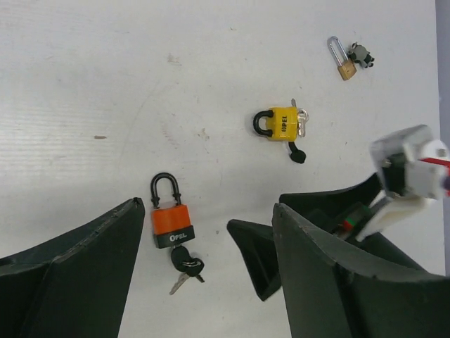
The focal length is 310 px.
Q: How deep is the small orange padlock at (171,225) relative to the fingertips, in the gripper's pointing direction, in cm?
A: 9.1 cm
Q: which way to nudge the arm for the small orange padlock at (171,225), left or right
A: left
